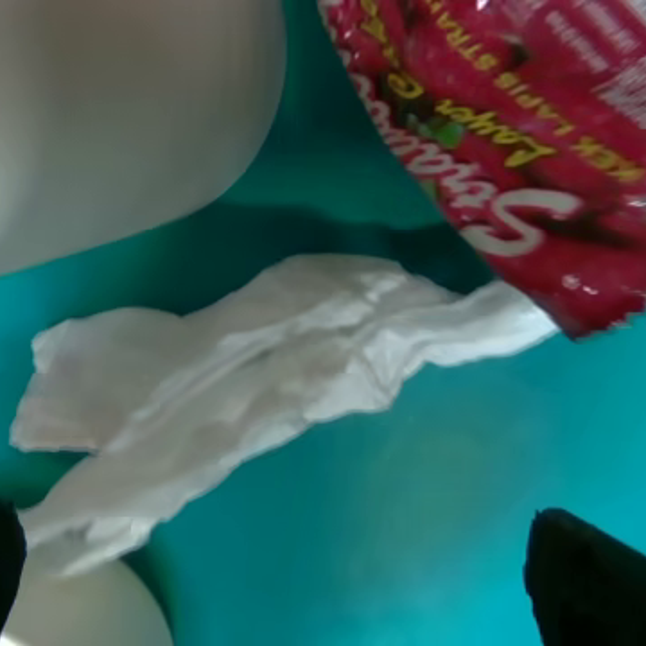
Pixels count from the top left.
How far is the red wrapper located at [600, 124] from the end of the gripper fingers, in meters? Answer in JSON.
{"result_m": 0.081}

